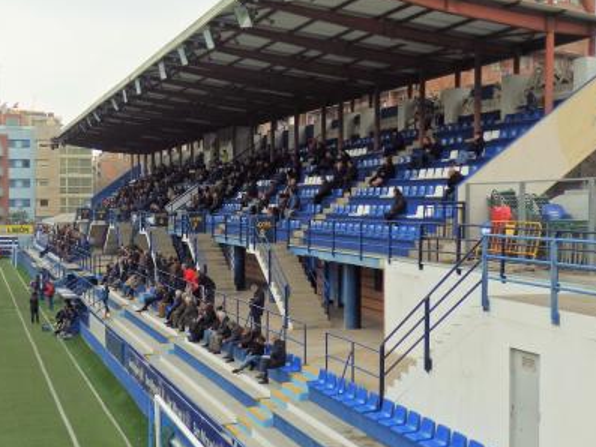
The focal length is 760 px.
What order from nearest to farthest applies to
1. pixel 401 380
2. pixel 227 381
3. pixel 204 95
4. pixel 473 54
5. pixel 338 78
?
pixel 401 380, pixel 227 381, pixel 473 54, pixel 338 78, pixel 204 95

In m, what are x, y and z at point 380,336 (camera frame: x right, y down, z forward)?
(1.84, 2.53, 17.01)

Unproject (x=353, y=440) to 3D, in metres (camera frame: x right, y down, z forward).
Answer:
(0.80, 3.12, 10.95)

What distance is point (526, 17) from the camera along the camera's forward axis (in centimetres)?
1814

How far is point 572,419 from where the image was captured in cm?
783

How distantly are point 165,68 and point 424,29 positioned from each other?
10.4 meters

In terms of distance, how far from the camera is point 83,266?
35.8m

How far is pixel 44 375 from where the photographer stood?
19701mm

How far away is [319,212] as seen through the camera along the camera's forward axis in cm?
2334

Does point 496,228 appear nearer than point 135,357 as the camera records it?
Yes

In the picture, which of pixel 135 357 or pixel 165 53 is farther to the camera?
pixel 165 53

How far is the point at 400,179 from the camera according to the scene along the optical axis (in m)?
21.2

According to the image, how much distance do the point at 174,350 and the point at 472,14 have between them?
10711 millimetres

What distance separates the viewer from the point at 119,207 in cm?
4959

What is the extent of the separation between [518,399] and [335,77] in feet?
63.9

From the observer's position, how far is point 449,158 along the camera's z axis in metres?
20.4

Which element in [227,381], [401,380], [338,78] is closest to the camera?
[401,380]

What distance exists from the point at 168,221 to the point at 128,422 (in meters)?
18.3

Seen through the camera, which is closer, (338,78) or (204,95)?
(338,78)

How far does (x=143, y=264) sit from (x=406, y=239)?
15.4 m

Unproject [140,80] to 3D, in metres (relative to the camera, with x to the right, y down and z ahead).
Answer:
(-6.31, -5.74, 30.14)

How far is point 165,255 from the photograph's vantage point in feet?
102

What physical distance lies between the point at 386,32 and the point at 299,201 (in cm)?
684
